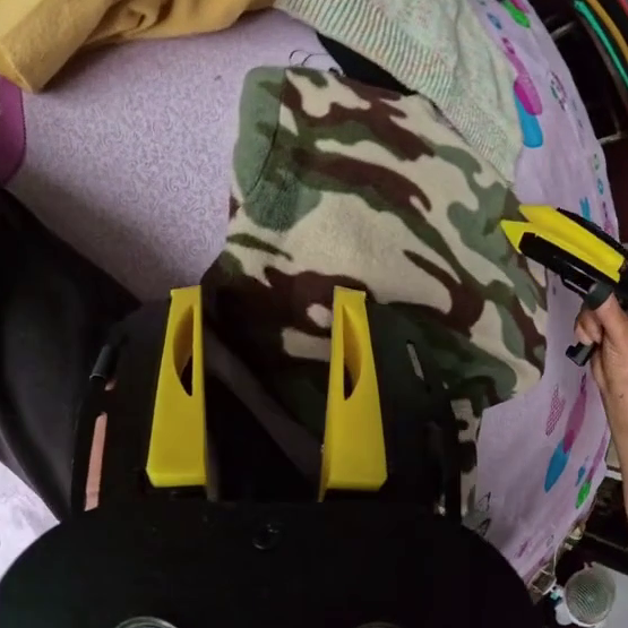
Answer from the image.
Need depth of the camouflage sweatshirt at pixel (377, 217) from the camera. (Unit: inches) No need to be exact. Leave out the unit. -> 10
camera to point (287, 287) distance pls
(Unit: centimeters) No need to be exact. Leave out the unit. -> 22
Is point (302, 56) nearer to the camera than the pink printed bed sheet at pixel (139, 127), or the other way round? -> pink printed bed sheet at pixel (139, 127)
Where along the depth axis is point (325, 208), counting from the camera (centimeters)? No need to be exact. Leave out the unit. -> 23
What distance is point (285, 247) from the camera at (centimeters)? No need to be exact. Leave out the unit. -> 23
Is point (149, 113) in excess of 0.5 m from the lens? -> No
